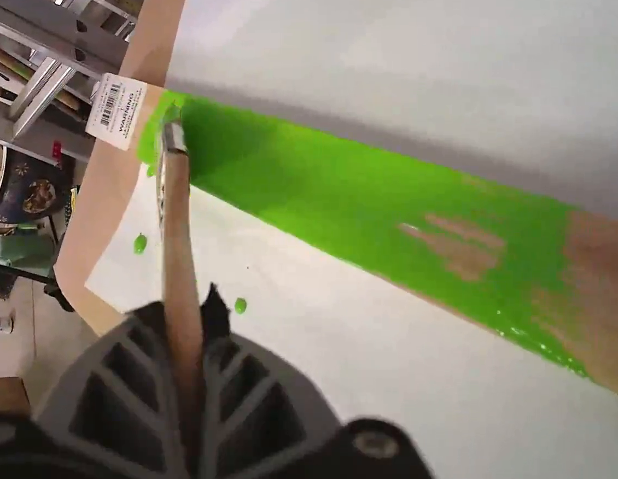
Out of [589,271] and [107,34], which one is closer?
[589,271]

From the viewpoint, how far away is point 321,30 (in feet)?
0.718

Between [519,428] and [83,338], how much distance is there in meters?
1.864

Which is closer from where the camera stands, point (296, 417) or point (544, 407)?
point (296, 417)

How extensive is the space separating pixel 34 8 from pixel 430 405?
115.6 cm

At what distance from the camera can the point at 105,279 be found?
0.278 meters

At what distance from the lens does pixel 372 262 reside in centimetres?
17.2

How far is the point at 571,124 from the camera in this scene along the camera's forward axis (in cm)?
16.0

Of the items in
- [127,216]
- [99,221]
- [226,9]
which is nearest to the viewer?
[226,9]

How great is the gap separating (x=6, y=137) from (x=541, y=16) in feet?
4.528

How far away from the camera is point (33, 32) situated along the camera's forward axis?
0.978m

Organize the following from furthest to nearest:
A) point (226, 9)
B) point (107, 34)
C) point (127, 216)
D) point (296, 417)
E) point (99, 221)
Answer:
point (107, 34) → point (99, 221) → point (127, 216) → point (226, 9) → point (296, 417)

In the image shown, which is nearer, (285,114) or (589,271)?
(589,271)

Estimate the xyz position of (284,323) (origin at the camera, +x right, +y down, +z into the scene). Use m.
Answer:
(-0.008, 0.033, 0.213)

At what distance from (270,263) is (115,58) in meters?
1.096

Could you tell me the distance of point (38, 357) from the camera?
1.991 metres

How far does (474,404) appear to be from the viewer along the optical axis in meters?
0.168

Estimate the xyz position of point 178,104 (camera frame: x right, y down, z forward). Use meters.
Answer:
(-0.059, -0.064, 0.243)

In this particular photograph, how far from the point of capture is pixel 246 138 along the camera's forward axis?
210mm

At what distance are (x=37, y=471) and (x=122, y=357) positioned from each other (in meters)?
0.035

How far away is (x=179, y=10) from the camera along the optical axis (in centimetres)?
28.2

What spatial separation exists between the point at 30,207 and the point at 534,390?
78.66 inches

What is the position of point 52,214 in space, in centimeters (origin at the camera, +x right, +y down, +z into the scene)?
(-100.5, -8.8, 198.4)
